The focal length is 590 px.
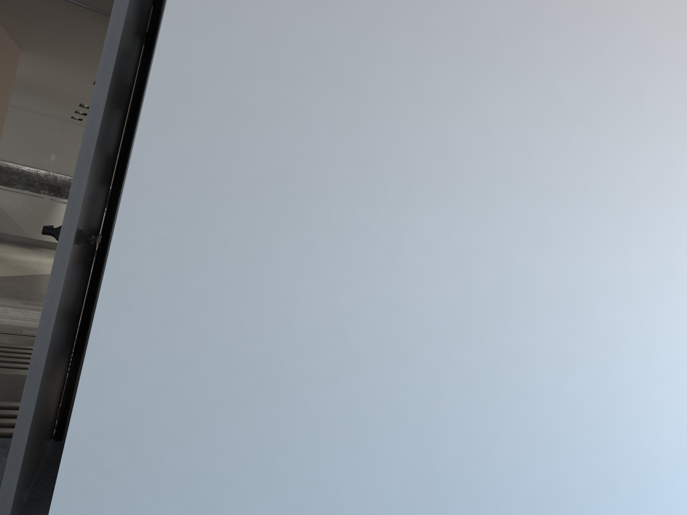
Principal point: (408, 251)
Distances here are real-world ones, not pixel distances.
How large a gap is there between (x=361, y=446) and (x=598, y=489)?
873 mm

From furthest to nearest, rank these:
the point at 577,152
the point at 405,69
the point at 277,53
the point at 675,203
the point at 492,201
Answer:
the point at 675,203, the point at 577,152, the point at 492,201, the point at 405,69, the point at 277,53

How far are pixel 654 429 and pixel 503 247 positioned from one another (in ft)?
2.96

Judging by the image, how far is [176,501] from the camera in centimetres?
141

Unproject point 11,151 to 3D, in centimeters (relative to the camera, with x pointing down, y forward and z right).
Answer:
(-191, 1119, -752)

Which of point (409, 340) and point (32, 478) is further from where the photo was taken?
point (32, 478)

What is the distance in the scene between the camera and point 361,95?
5.06 feet

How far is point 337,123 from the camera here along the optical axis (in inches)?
59.8

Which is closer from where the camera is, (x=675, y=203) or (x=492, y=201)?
(x=492, y=201)

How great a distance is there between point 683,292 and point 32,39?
6.29 m

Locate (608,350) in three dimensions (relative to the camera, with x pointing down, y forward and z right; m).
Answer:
(0.32, 1.94, 0.66)

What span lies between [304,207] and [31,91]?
30.9 feet

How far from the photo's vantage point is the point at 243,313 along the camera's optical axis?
57.1 inches

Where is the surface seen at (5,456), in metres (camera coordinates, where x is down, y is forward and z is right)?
(0.83, 2.39, -1.63)

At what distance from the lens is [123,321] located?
1343mm

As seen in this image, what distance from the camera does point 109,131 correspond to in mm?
2119

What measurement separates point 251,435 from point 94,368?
0.40 m

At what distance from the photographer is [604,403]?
1.94m

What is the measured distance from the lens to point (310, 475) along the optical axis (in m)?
1.55

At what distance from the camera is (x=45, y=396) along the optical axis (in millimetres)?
2021

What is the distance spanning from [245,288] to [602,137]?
1.19 meters

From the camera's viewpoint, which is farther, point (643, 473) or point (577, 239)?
point (643, 473)

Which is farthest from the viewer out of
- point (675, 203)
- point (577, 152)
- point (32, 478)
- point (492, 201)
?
point (32, 478)
